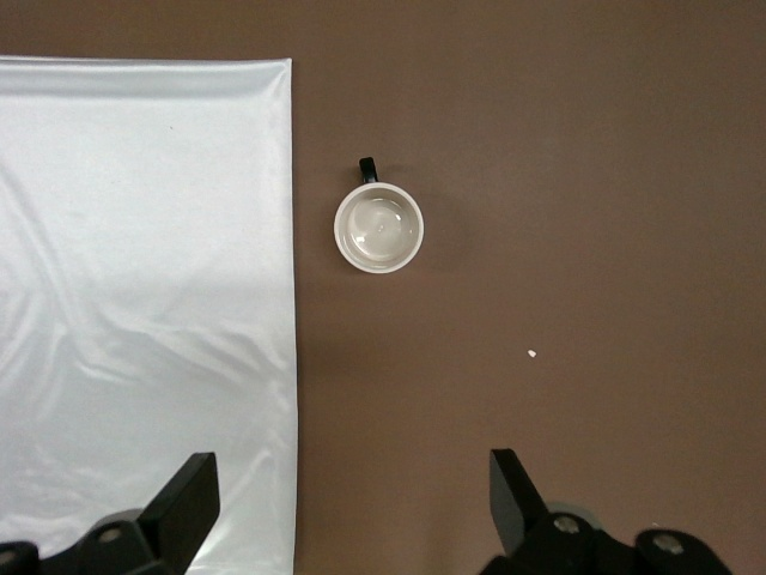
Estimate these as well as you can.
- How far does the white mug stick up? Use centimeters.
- 5.2 cm
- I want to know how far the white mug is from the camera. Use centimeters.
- 58.0 cm
